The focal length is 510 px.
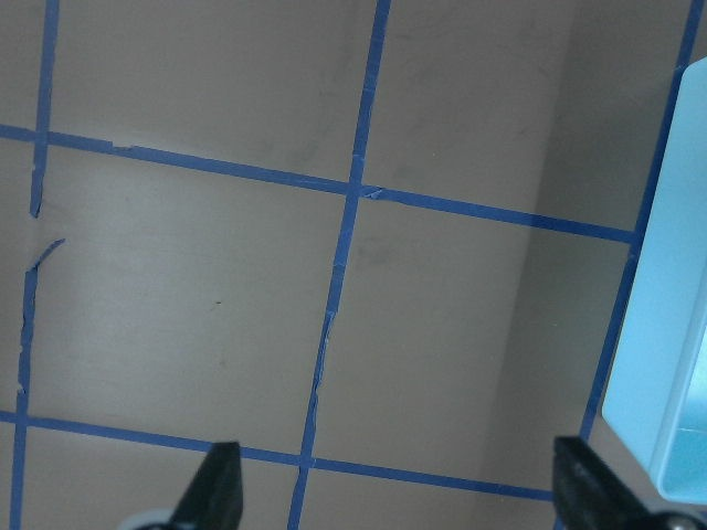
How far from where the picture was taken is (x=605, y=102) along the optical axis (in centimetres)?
40.1

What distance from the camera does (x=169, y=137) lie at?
0.399 meters

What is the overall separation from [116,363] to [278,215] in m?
0.188

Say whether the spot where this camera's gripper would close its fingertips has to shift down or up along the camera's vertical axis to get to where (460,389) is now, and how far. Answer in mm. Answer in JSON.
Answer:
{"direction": "down", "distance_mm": 50}

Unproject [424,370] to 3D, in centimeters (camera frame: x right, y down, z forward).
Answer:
(5.5, 9.4, 43.8)

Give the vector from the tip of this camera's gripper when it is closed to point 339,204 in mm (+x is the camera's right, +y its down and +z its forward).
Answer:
(-27, -106, 252)

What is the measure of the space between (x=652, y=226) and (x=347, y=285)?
0.820 feet

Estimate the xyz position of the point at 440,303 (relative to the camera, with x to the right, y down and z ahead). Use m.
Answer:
(0.067, 0.035, 0.428)

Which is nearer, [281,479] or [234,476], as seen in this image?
[234,476]

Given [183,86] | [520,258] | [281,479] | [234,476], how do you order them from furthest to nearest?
[281,479], [520,258], [183,86], [234,476]

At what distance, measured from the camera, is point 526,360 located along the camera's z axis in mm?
438

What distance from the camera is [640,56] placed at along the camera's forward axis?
39.6 cm

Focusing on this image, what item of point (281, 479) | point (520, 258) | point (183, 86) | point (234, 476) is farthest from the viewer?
point (281, 479)

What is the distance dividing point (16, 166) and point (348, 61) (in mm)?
273

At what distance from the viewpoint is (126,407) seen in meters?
0.438

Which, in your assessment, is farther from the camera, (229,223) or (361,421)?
(361,421)

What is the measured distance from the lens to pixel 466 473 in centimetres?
45.6

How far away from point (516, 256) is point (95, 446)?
0.397m

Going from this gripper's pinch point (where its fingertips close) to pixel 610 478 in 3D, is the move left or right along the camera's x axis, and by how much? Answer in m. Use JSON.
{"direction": "right", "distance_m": 0.048}

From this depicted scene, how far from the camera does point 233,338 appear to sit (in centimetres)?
42.9

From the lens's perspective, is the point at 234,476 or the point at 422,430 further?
the point at 422,430

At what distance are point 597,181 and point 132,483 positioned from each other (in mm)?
474

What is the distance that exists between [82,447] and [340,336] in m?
0.247

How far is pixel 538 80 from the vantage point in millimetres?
397

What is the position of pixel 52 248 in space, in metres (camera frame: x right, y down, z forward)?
(-0.249, -0.010, 0.412)

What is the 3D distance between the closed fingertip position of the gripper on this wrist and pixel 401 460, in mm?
317

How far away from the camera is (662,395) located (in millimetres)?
358
